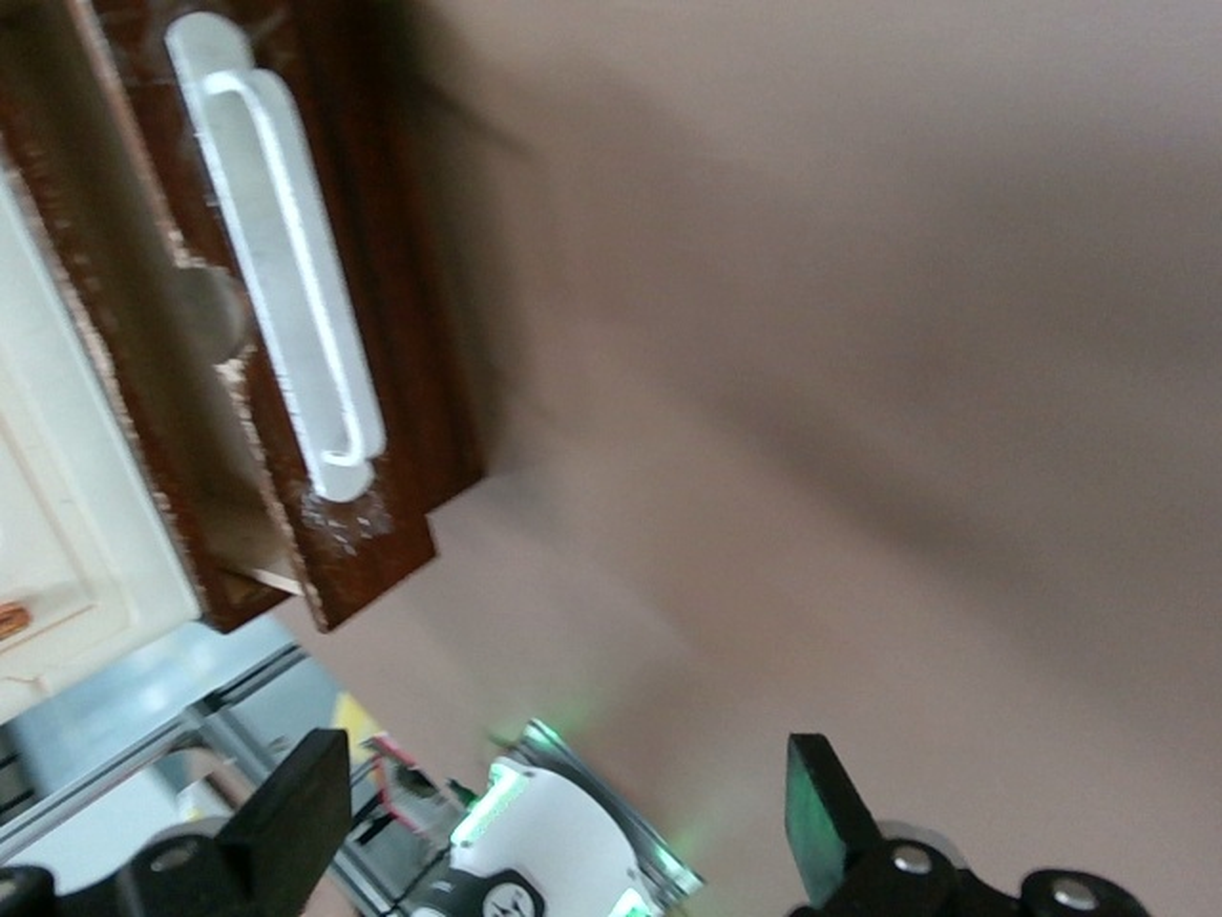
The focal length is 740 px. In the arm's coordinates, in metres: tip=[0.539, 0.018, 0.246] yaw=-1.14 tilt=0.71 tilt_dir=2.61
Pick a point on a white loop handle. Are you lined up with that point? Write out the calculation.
White loop handle: at (289, 289)
Where the gripper would land if it went straight down: (898, 348)
Offset right in the picture ≈ -0.242 m
Offset up in the picture ≈ 0.023 m
Picture right, in the arm's axes = (cos(yaw), sin(yaw)) = (cos(-1.14), sin(-1.14)) = (0.418, -0.909)
Picture up, in the arm's axes = (-sin(yaw), cos(yaw)) = (0.909, 0.418)
Move = offset right × picture right + offset up × picture up = -0.242 × (0.418, -0.909) + 0.023 × (0.909, 0.418) = (-0.080, 0.230) m
Goal = tip + move = (0.539, 0.018) + (-0.080, 0.230) = (0.459, 0.248) m
Length of the move = √((-0.080)² + 0.230²) = 0.244 m
Lined up (within 0.02 m)? 0.244 ≥ 0.02, so no
